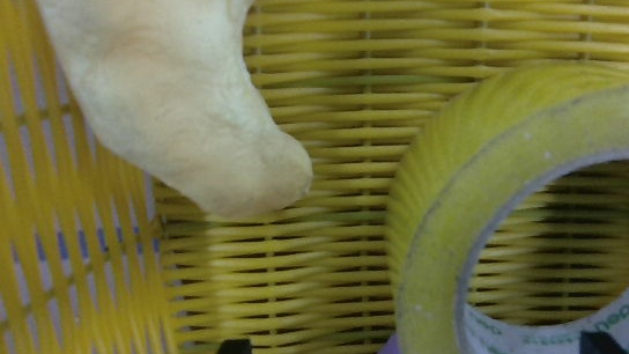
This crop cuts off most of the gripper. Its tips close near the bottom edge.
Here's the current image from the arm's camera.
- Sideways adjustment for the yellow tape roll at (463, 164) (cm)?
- 0.9 cm right.
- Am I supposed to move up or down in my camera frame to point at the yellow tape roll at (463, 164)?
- Looks like up.
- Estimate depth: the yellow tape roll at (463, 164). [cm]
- Estimated at 12.6 cm.
